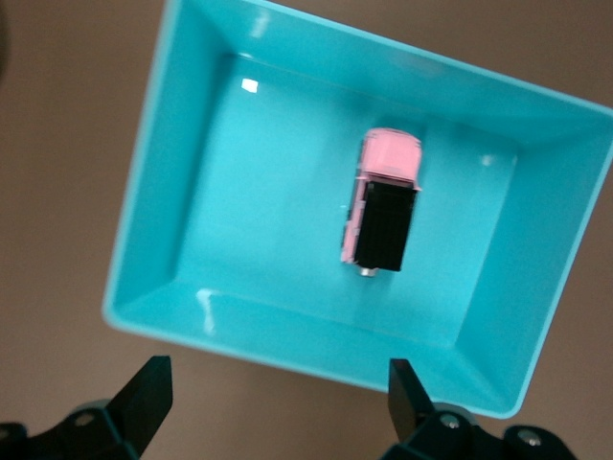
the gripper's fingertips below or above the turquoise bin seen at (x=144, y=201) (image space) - Below.
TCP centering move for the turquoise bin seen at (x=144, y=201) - Left by 11 cm; up by 7 cm.
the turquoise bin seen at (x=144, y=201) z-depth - 27 cm.
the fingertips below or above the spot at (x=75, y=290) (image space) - Below.
